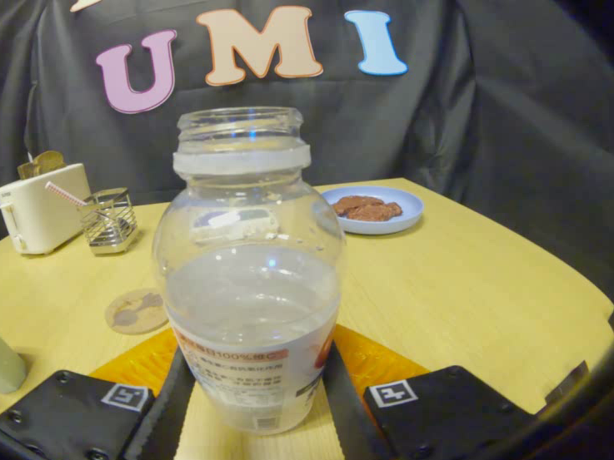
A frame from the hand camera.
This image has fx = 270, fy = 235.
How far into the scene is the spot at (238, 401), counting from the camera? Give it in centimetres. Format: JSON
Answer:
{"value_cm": 9.1}
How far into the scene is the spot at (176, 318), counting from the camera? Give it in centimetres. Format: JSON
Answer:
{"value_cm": 7.7}
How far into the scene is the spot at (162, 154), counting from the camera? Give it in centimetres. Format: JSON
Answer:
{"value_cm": 72.9}
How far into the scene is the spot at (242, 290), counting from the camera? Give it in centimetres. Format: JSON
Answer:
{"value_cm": 7.2}
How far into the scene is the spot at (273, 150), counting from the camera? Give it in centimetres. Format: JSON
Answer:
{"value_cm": 7.2}
